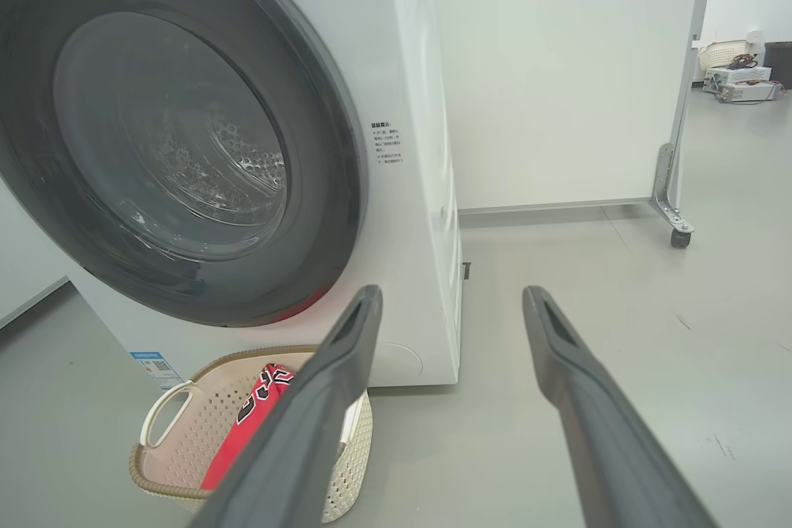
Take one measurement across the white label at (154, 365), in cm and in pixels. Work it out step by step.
Physical span ≈ 8.6 cm
Opposite edges: (143, 352), (173, 386)
Span in the image = √((173 - 143)² + (386 - 352)²) = 45 px
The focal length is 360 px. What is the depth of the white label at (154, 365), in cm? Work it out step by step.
Distance = focal length × physical span / span in the image = 360 × 8.6 / 45 = 68.8 cm
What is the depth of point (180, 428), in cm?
51.4
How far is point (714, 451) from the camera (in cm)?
49.9
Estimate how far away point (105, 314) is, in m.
0.583
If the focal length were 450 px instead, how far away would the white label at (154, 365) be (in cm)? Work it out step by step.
Distance = focal length × physical span / span in the image = 450 × 8.6 / 45 = 86.0 cm
